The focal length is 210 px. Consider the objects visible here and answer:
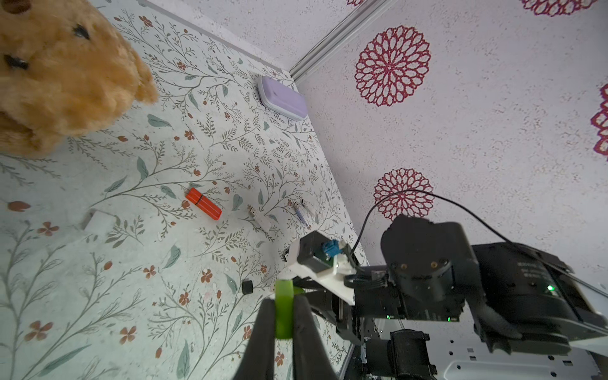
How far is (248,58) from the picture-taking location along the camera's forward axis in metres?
0.542

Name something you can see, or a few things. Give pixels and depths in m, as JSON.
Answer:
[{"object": "green usb drive cover", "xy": [284, 309], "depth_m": 0.085}, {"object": "orange-red capped drive", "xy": [203, 203], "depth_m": 0.299}]

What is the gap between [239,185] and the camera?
0.366 m

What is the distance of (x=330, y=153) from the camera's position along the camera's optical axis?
0.809m

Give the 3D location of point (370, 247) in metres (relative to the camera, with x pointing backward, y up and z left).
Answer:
(-0.787, -0.205, -0.300)

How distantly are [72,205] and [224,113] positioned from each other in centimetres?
26.2

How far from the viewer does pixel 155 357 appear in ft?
0.682

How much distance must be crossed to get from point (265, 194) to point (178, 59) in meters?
0.264

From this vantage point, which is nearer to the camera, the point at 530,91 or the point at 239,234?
the point at 239,234

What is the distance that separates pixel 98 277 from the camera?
19.7 centimetres

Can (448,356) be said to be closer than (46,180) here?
No

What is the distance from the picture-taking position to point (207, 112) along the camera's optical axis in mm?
371

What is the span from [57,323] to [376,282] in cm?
29.1

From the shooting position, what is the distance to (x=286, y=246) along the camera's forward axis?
0.407 metres

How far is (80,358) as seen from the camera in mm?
173

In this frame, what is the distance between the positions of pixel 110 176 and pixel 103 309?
12.4 cm

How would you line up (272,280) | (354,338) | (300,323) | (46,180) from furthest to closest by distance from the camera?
(272,280) → (354,338) → (46,180) → (300,323)

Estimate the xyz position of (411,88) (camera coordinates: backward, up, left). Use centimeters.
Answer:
(-63.9, 28.3, -37.0)
